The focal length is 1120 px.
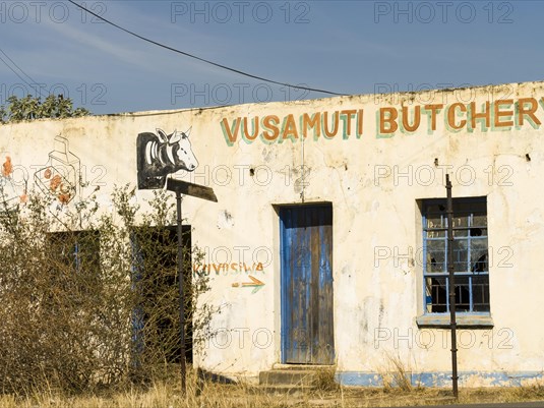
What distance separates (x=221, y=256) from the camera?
17.1 meters

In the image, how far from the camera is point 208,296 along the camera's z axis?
17.2 metres

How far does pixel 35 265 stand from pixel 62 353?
4.41 feet

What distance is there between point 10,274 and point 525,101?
7527 millimetres

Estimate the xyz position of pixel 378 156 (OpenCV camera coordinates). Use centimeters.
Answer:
(153, -69, 1613)

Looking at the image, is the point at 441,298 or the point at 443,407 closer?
the point at 443,407

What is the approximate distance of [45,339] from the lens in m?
15.3

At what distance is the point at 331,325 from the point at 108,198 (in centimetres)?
419

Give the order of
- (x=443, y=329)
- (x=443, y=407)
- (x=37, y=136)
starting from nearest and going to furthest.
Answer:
(x=443, y=407), (x=443, y=329), (x=37, y=136)

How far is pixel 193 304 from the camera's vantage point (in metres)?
16.8

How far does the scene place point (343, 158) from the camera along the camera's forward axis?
16.3 meters

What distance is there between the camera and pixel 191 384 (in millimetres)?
15952

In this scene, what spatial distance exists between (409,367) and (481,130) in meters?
3.43

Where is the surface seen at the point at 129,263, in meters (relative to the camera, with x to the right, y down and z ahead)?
(-2.05, 0.85, 16.18)

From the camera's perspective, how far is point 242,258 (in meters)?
17.0

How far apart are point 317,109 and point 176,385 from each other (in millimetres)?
4496

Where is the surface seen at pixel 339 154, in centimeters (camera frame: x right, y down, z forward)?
(98, -73, 1638)

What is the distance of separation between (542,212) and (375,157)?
99.2 inches

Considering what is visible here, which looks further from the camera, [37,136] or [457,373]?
[37,136]

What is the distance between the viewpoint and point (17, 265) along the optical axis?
15.9 meters

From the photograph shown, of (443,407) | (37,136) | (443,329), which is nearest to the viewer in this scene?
(443,407)

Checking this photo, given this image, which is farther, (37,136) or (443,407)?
(37,136)

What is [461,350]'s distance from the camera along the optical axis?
15355 millimetres
